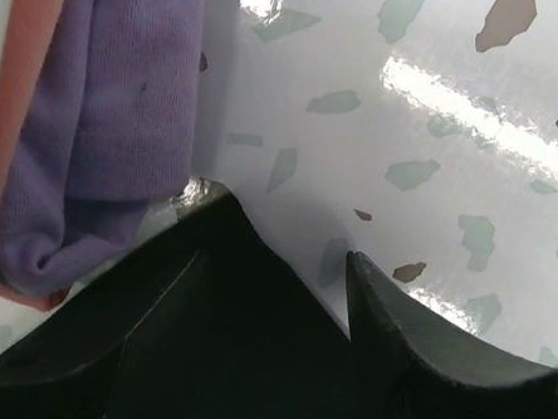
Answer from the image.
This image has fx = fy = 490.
Estimate the true distance between the spot at pixel [277, 334] and the spot at pixel [132, 82]. Answer in centimeters. Digits only.
Answer:
9.2
Estimate the true distance between the spot at pixel [456, 171] and the spot at pixel [316, 410]. Answer in centimeters. Digits only.
Answer:
9.3
Estimate the true distance between the spot at pixel [538, 335] and the spot at pixel [336, 74]. Answer in centimeters. Digits only.
Answer:
10.4
Of the spot at pixel [336, 74] and the spot at pixel [132, 82], which sits deeper in the scene?
Answer:
spot at pixel [336, 74]
